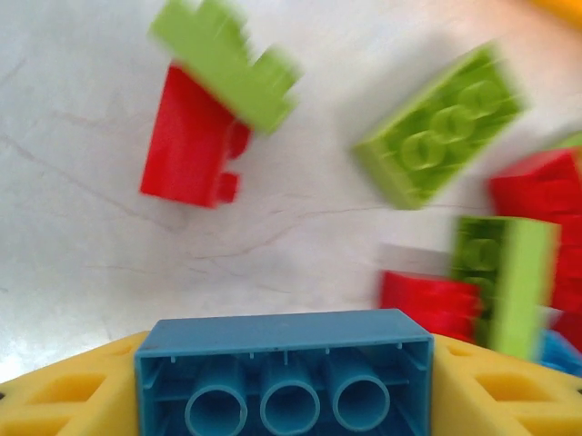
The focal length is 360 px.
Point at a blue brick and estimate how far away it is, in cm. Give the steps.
Location: (340, 372)
Edges: (136, 372), (430, 372)
Span in the image = 430 − 136 = 294 px
True span ≈ 6.1 cm
Distance from the camera = focal length × true span / span in the image = 360 × 6.1 / 294 = 7.5 cm
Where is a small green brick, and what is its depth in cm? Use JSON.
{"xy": [504, 254], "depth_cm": 13.2}
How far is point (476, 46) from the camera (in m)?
0.16
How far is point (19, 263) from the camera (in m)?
0.12
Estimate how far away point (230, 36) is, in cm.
7.3
